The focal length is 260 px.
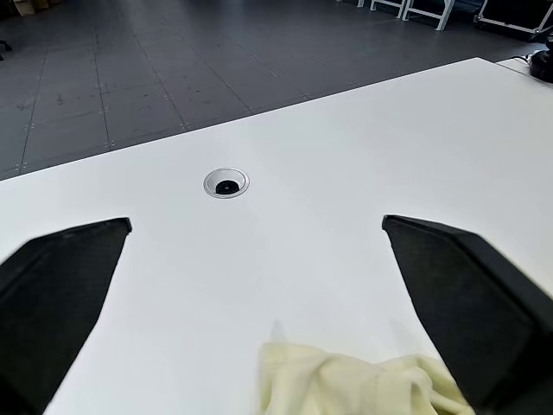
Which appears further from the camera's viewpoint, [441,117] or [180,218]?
[441,117]

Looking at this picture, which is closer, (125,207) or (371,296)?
(371,296)

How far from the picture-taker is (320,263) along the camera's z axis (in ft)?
0.899

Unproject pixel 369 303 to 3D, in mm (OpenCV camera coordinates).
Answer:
(86, 79, 243)

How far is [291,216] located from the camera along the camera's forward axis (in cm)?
31.9

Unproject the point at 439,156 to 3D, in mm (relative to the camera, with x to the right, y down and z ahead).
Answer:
(249, -97, 402)

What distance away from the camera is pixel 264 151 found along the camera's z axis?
411 mm

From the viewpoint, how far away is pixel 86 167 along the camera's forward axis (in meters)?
0.385

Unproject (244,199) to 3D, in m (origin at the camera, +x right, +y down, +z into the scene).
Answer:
(-0.042, -0.027, 0.341)

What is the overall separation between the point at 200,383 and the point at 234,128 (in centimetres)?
38.1

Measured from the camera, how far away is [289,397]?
0.193 metres

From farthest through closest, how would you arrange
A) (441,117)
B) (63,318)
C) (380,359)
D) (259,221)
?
(441,117) → (259,221) → (380,359) → (63,318)

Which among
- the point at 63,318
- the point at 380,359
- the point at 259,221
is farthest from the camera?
the point at 259,221

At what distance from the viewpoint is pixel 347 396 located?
7.57 inches

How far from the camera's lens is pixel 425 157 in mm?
398

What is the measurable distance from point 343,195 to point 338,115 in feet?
0.714

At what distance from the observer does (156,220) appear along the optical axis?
0.316m

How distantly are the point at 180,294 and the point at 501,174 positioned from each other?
45.0 cm

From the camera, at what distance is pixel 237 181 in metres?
0.364

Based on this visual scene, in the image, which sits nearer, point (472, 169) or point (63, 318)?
point (63, 318)

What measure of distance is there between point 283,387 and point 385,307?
0.375 ft

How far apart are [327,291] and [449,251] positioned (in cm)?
19.7

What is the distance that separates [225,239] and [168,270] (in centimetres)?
6.6
